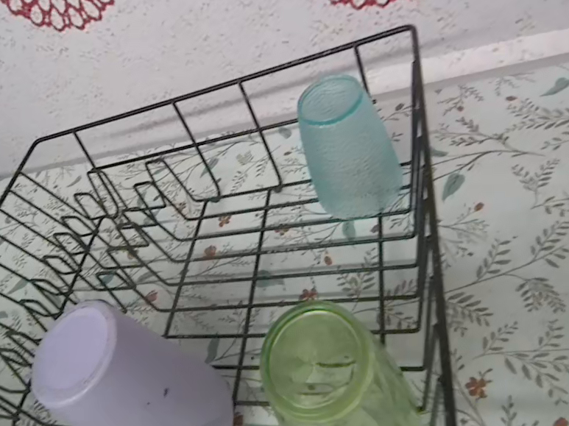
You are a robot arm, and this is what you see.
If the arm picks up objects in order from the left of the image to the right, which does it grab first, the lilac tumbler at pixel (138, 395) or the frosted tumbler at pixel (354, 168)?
the lilac tumbler

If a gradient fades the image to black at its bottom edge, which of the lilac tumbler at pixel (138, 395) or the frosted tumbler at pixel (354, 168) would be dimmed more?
the lilac tumbler

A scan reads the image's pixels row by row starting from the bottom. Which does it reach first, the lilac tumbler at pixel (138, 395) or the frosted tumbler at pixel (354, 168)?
the lilac tumbler

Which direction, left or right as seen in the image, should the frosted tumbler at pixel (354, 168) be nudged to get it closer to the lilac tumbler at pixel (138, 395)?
left

